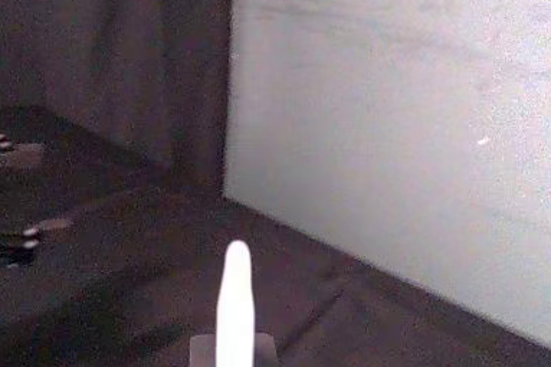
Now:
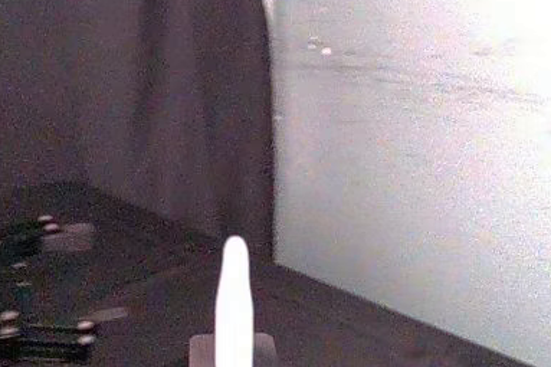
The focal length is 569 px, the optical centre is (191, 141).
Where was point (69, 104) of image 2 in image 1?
[31, 30]
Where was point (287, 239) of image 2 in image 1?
[236, 172]
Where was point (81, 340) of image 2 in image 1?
[27, 244]
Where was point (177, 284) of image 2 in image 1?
[124, 205]
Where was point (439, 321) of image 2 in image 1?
[366, 253]
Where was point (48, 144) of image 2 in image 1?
[8, 68]
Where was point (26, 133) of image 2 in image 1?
out of view
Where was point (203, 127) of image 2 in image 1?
[162, 61]
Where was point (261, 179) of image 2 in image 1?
[214, 114]
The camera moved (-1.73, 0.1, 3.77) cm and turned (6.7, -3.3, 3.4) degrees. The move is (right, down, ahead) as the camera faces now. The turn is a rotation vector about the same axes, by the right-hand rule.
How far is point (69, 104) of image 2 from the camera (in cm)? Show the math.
Match in image 1: (31, 30)
Lens distortion: small
Without the rotation = (31, 30) rotated by (-6.7, 3.3, -3.4) degrees = (64, 107)
Shift in x = 64 − 69 = -5 px, too small to triangulate
Depth ≈ 86.1 cm
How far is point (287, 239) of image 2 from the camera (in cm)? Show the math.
Match in image 1: (236, 172)
Lens distortion: small
Without the rotation = (236, 172) rotated by (-6.7, 3.3, -3.4) degrees = (274, 236)
Shift in x = 274 − 287 = -13 px
Pixels from centre = 274 − 191 = 83 px
Depth = (focal length × move right − pixels from centre × move ahead) / shift = (569 × (-1.73) − 83 × 3.77) / (-13) = (-984.37 − 312.91) / (-13) = -1297.28 / (-13) = 99.8 cm
